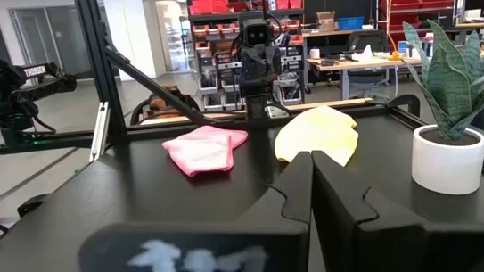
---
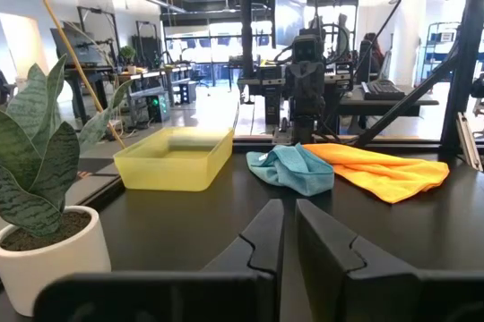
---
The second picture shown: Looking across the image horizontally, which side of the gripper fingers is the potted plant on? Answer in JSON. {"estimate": "left"}
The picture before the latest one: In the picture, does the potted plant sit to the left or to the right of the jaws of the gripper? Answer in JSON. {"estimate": "right"}
